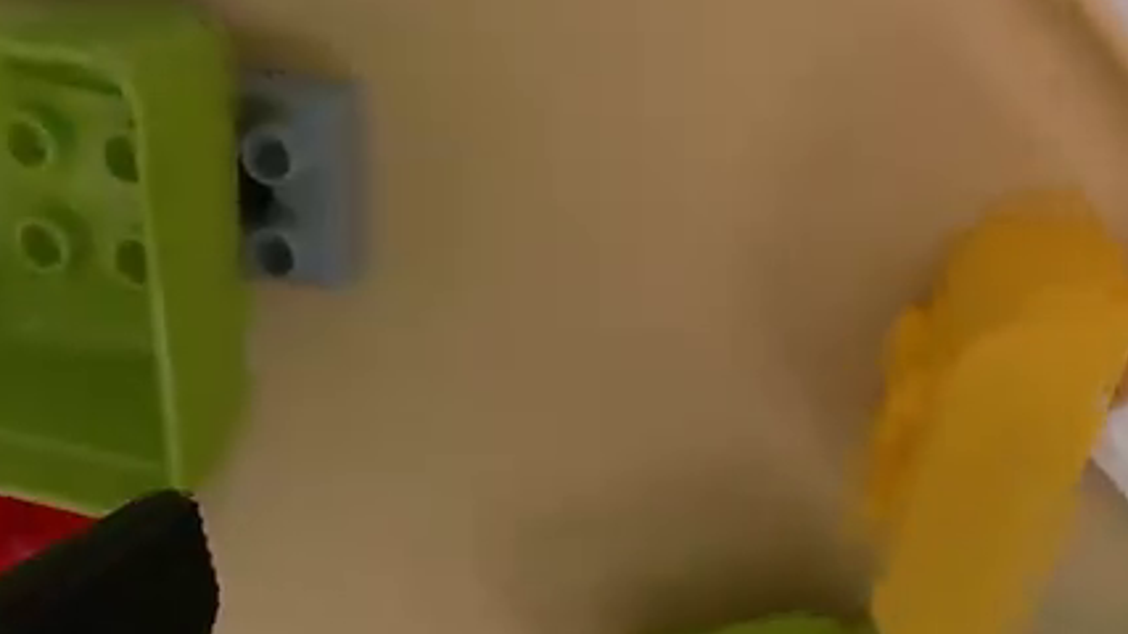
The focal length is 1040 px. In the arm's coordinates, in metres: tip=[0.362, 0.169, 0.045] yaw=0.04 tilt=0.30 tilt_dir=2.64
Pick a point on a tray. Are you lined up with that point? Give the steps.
Tray: at (550, 51)
Where the gripper would land: (824, 263)
Gap right in the picture ≈ -0.042 m
Gap up in the picture ≈ 0.032 m
Picture right, in the arm's axes = (cos(yaw), sin(yaw)) = (cos(0.04), sin(0.04)) = (0.999, 0.040)
Picture up, in the arm's axes = (-sin(yaw), cos(yaw)) = (-0.040, 0.999)
Move = gap right × picture right + gap up × picture up = -0.042 × (0.999, 0.040) + 0.032 × (-0.040, 0.999) = (-0.043, 0.030) m
Target = tip + move = (0.362, 0.169) + (-0.043, 0.030) = (0.319, 0.199) m
Length of the move = √((-0.043)² + 0.030²) = 0.052 m
Lined up (within 0.02 m)? 0.052 ≥ 0.02, so no
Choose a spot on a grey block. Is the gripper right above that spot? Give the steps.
Grey block: at (326, 186)
Where the gripper would land: (824, 263)
Gap right in the picture ≈ -0.078 m
Gap up in the picture ≈ 0.010 m
Picture right, in the arm's axes = (cos(yaw), sin(yaw)) = (cos(0.04), sin(0.04)) = (0.999, 0.040)
Picture up, in the arm's axes = (-sin(yaw), cos(yaw)) = (-0.040, 0.999)
Move = gap right × picture right + gap up × picture up = -0.078 × (0.999, 0.040) + 0.010 × (-0.040, 0.999) = (-0.078, 0.007) m
Target = tip + move = (0.362, 0.169) + (-0.078, 0.007) = (0.284, 0.176) m
Length of the move = √((-0.078)² + 0.007²) = 0.078 m
Lined up (within 0.02 m)? 0.078 ≥ 0.02, so no
